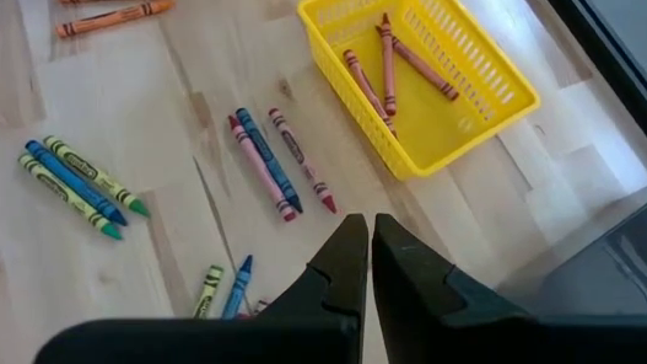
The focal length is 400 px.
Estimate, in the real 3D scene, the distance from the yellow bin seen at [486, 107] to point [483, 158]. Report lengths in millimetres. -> 40 mm
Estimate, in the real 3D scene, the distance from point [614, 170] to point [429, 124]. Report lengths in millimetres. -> 161 mm
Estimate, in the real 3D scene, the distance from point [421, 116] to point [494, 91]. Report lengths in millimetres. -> 57 mm
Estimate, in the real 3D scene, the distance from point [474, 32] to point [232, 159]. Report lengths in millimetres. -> 201 mm
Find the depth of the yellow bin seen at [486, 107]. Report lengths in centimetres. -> 30.6 cm
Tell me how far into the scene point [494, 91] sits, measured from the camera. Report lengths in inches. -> 11.6 in
